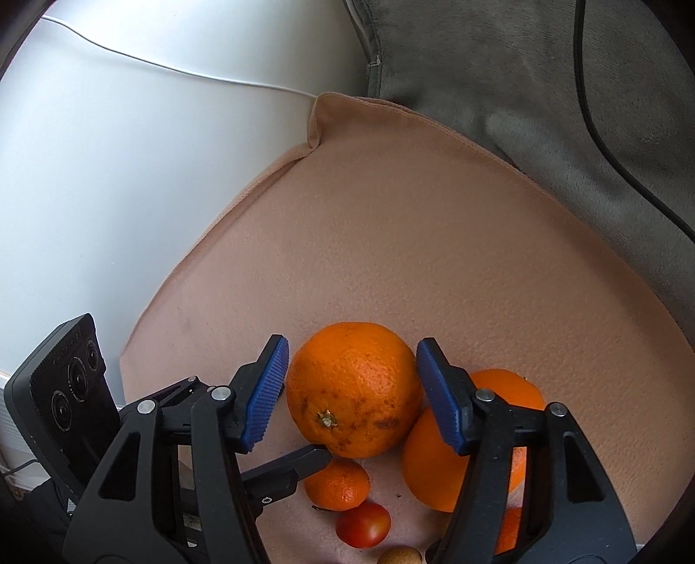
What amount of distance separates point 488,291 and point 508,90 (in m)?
0.13

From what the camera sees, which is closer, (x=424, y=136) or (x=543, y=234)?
(x=543, y=234)

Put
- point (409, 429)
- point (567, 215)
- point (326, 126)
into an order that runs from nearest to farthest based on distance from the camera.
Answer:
1. point (409, 429)
2. point (567, 215)
3. point (326, 126)

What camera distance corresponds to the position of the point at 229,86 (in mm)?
162

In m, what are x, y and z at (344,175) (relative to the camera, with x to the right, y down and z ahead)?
(-0.004, -0.084, 0.219)

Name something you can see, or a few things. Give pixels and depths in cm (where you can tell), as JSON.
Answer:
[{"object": "white panel", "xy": [130, 152]}, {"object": "large rough-skinned orange", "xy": [354, 390], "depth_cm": 10.4}, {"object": "cherry tomato", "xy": [363, 525]}]

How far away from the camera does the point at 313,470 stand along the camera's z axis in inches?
4.06

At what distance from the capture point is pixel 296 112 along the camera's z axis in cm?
21.7

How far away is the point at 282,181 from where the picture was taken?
24.4 centimetres

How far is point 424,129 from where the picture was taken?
0.19m

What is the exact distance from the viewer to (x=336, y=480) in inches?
4.31

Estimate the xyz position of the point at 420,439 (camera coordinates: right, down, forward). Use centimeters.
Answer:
(3.1, 7.3, 9.8)

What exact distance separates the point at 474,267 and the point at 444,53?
0.511 feet

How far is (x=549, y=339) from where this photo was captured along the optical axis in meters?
0.12

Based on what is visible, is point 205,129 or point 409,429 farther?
point 205,129

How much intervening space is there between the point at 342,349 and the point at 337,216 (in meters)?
0.12

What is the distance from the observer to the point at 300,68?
0.18 meters

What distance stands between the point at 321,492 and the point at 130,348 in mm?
296
